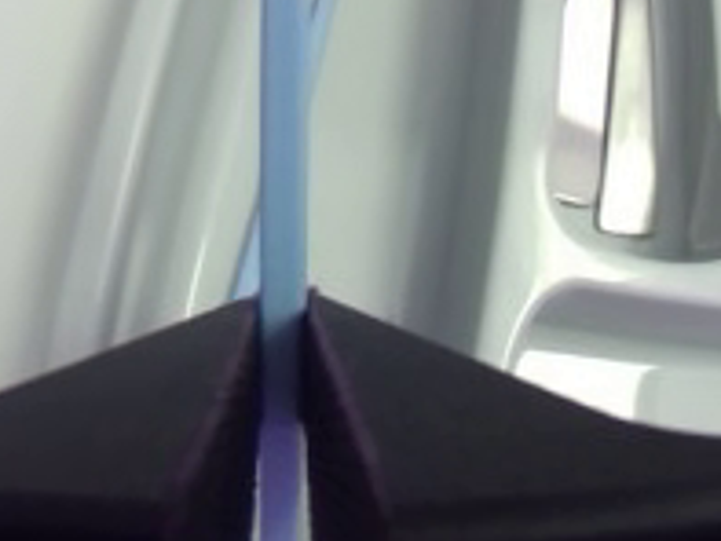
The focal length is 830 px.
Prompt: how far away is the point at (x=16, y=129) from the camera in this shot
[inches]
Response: about 8.3 in

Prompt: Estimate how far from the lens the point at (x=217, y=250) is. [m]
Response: about 0.205 m

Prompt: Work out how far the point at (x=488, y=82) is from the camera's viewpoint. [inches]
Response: about 7.7 in

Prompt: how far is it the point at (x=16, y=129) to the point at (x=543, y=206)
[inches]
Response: about 5.5 in

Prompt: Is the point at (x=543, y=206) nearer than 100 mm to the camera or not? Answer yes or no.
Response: no

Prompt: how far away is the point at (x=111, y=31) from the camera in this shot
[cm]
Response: about 21.8 cm

